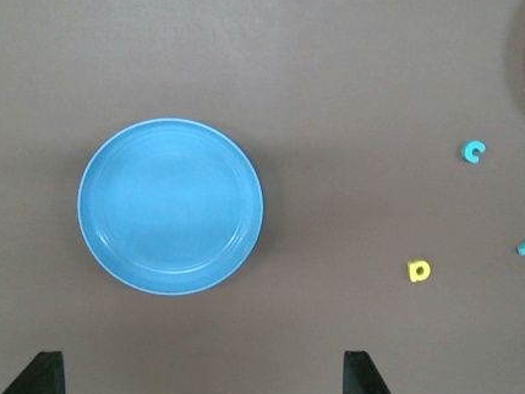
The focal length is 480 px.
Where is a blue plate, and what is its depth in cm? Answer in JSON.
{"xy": [170, 204], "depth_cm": 52.9}
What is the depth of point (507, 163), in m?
0.55
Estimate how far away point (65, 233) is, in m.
0.53
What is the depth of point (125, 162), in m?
0.51
